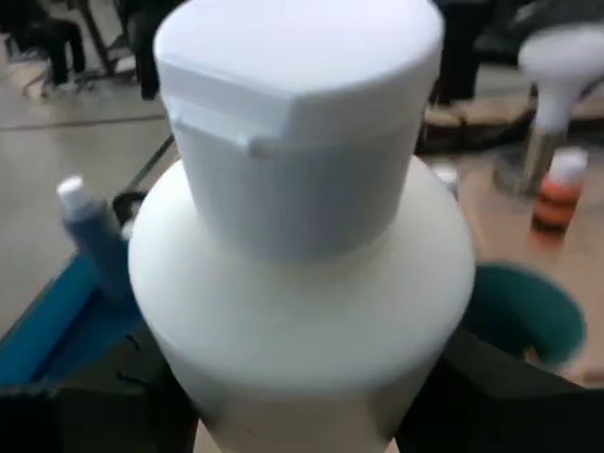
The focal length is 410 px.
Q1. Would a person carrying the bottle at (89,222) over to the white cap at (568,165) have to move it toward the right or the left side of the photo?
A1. Right

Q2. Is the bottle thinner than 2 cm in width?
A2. No

